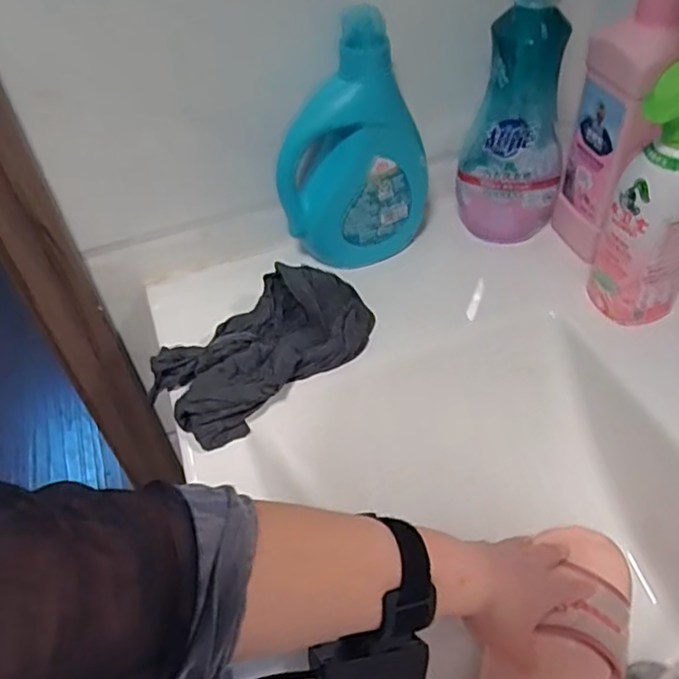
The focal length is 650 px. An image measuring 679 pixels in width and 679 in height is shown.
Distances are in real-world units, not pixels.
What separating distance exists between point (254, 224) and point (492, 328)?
0.874 ft

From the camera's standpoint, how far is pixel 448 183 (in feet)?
2.451

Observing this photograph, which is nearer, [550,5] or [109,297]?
[550,5]

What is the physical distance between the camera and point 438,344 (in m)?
0.622

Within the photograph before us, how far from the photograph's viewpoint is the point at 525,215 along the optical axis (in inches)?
26.50

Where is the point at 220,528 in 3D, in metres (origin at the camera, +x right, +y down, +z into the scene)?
(-0.054, 0.086, 0.293)

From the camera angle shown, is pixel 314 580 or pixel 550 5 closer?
pixel 314 580

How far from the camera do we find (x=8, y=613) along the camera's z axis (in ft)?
0.685

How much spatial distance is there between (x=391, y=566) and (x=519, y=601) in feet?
0.386

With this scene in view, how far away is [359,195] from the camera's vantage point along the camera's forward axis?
61.3 cm

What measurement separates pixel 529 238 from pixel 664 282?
16.8 centimetres

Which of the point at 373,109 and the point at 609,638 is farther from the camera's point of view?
the point at 373,109

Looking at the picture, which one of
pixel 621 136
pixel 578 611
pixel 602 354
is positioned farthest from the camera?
pixel 602 354

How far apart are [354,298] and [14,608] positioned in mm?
431

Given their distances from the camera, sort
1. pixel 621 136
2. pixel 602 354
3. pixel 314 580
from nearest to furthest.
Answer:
pixel 314 580 < pixel 621 136 < pixel 602 354

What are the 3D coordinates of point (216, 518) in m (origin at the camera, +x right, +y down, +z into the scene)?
(-0.056, 0.082, 0.295)

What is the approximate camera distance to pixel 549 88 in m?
0.601

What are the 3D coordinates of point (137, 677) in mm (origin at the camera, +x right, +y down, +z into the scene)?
(-87, 145, 273)

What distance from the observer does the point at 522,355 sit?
632 mm

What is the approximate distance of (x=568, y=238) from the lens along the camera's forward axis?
676 millimetres

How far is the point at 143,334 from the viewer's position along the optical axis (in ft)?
2.346

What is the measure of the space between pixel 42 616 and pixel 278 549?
0.388ft

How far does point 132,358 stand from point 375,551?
0.470m
